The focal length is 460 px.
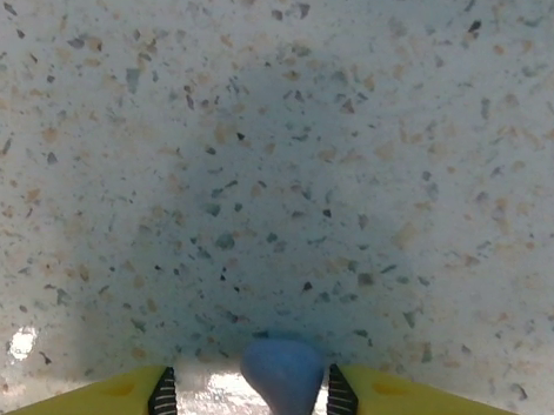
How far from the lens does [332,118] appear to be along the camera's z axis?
0.087 metres

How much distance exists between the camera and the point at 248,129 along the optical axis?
0.087 metres

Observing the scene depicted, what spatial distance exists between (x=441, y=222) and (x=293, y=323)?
36 mm

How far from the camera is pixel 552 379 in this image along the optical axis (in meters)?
0.099

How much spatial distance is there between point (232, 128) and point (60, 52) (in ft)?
0.115

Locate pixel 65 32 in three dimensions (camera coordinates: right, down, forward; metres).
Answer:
(-0.039, -0.032, 0.083)

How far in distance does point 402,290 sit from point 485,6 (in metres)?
0.055

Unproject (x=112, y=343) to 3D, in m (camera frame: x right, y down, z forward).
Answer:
(-0.035, 0.029, 0.095)

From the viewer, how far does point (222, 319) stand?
9.5cm

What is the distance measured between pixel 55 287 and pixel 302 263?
0.051 meters

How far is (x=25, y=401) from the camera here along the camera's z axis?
3.84 inches

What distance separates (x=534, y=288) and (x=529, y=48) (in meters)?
0.046

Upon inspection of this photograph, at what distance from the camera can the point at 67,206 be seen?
89 millimetres

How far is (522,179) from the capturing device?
0.298ft

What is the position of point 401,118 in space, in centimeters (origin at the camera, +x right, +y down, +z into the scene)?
(2.3, -1.7, 8.8)

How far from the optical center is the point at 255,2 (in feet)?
0.272

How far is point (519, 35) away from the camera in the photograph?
0.086m

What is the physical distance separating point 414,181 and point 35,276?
0.258ft
